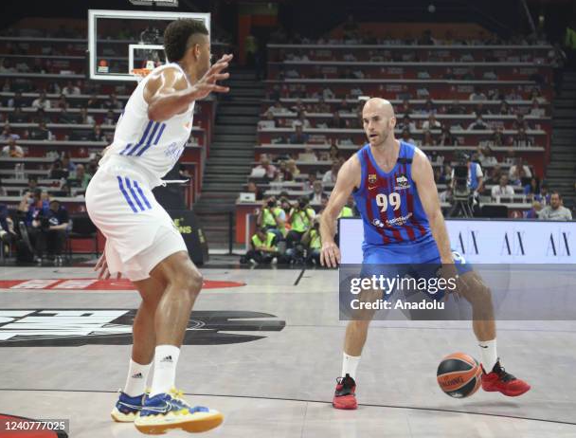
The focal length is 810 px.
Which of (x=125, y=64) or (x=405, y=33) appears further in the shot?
(x=405, y=33)

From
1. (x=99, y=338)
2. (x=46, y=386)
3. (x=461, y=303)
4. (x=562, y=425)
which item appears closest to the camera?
(x=562, y=425)

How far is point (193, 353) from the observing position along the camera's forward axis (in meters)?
6.24

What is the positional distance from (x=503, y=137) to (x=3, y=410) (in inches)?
757

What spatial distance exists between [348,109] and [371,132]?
63.0ft

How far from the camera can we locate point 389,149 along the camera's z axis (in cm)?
500

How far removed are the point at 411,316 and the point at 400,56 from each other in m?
18.7

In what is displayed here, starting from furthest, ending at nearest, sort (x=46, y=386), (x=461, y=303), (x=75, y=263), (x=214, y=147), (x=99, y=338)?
1. (x=214, y=147)
2. (x=75, y=263)
3. (x=461, y=303)
4. (x=99, y=338)
5. (x=46, y=386)

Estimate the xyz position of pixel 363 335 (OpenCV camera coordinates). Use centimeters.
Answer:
(45, 70, 486)

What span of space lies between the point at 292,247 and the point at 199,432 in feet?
40.3

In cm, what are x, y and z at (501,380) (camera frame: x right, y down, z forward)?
(130, 98, 490)

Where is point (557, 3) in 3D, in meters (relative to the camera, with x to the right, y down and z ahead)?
(9.58, -7.66, 28.65)

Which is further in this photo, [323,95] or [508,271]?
[323,95]

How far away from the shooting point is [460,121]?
23098 millimetres

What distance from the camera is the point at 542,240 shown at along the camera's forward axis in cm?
1311

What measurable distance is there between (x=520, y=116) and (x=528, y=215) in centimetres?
658

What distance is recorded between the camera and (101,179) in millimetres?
3999

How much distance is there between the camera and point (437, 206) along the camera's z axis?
479 centimetres

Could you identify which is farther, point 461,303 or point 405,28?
point 405,28

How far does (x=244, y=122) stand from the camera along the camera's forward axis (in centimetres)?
2514

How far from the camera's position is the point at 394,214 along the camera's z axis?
502 cm

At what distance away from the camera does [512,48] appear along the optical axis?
82.4ft

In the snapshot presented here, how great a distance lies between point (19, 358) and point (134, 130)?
2794 millimetres
